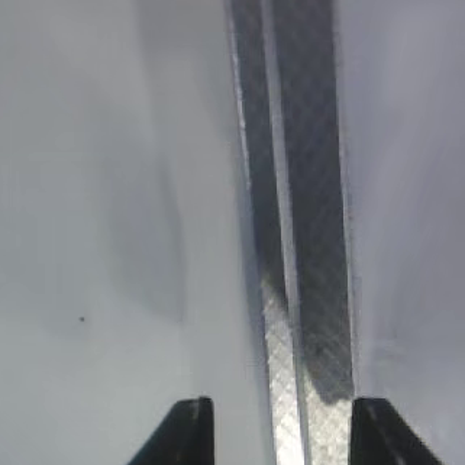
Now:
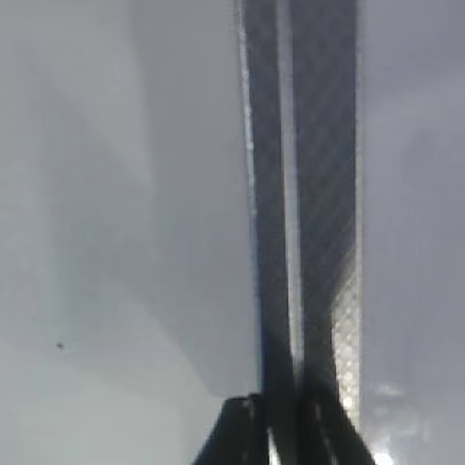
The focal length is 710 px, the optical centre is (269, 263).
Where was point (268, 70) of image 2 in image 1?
[258, 57]
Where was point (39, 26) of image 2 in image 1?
[60, 25]
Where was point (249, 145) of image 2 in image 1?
[243, 124]
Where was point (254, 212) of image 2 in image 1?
[249, 184]
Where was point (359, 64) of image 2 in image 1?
[337, 50]
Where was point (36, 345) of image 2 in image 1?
[60, 309]
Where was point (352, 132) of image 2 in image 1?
[333, 111]
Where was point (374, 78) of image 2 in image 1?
[350, 63]
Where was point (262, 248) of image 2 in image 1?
[257, 216]
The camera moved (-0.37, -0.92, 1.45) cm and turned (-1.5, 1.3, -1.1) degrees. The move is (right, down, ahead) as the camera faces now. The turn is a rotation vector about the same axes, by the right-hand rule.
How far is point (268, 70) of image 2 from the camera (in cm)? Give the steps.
In image 1: (258, 57)
Lens distortion: small
With the camera's turn undone = (258, 57) rotated by (1.5, -1.3, 1.1) degrees = (246, 36)
Disparity in y = 36 - 70 = -34 px
Pixels from centre = 36 - 263 = -227 px
Depth = (focal length × move down - pixels from centre × move ahead) / disparity = (710 × (-0.92) - (-227) × 1.45) / (-34) = (-653.2 - (-329.15)) / (-34) = -324.05 / (-34) = 9.5 cm
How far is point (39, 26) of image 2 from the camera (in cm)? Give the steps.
In image 1: (60, 25)
Lens distortion: small
With the camera's turn undone = (60, 25) rotated by (1.5, -1.3, 1.1) degrees = (45, -2)
Disparity in y = -2 - 26 = -28 px
Pixels from centre = -2 - 263 = -265 px
Depth = (focal length × move down - pixels from centre × move ahead) / disparity = (710 × (-0.92) - (-265) × 1.45) / (-28) = (-653.2 - (-384.25)) / (-28) = -268.95 / (-28) = 9.6 cm
